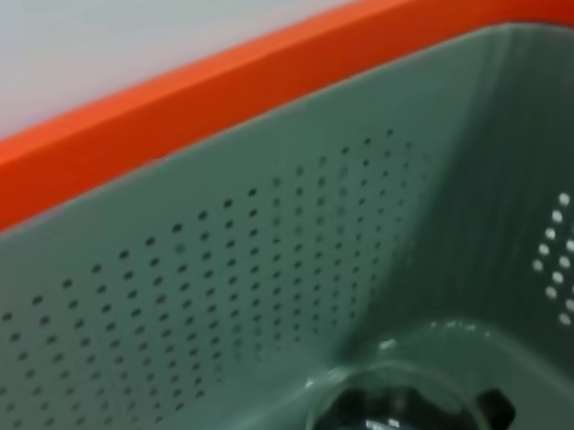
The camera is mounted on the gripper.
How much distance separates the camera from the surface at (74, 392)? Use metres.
0.269

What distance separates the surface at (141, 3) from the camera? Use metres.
0.210

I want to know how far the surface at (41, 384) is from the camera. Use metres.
0.255

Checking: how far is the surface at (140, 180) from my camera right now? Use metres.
0.228

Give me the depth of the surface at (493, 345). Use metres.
0.380

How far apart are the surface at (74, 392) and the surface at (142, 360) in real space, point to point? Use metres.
0.027

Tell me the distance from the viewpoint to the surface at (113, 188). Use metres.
0.224

